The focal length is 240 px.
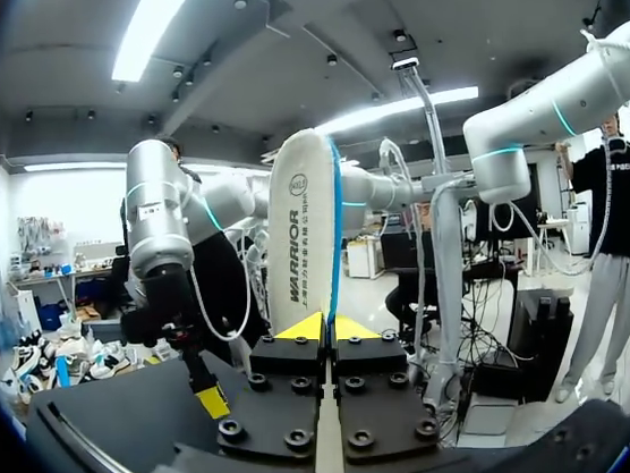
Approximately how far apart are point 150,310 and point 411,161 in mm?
5553

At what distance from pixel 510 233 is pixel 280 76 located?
11.995 feet

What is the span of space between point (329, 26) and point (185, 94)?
7.181 ft

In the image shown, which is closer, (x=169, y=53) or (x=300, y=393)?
(x=300, y=393)

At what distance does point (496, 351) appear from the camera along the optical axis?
2.826 ft

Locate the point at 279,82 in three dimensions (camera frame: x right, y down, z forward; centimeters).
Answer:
(-61.7, -248.4, 327.6)

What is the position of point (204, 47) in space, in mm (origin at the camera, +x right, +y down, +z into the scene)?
(-1422, -2306, 2029)

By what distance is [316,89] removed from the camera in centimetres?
359.5

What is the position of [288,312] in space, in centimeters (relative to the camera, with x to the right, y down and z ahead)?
(-1.6, 4.4, 13.3)

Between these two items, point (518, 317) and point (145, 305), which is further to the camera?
point (518, 317)

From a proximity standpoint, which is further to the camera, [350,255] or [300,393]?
[350,255]

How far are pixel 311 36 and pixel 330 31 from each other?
284 millimetres

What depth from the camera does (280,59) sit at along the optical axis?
268.9 centimetres

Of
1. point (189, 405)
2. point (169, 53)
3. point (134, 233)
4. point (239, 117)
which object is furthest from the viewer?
point (239, 117)

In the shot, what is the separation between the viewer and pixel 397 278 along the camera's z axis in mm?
3949

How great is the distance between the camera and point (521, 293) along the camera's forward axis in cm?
100.2

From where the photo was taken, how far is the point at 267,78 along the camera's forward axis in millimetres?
3139

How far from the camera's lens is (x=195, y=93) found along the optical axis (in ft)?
8.465

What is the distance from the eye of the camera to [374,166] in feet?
17.053

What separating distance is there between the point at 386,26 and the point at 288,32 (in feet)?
4.227

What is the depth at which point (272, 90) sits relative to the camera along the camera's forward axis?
348.6cm

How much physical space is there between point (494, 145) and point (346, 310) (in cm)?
277.8

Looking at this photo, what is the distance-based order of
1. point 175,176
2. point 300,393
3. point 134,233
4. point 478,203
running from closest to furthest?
point 300,393 → point 134,233 → point 175,176 → point 478,203
